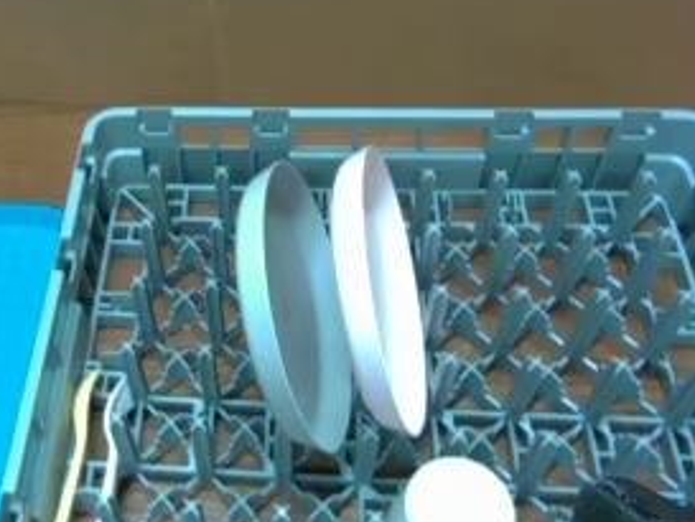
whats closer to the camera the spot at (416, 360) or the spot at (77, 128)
The spot at (416, 360) sits closer.
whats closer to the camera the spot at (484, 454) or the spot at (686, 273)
The spot at (484, 454) sits closer.
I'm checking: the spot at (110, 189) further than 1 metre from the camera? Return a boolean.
false
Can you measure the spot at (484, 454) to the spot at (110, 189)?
Just about 0.350 metres.
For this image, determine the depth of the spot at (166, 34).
Looks like 0.726 metres.
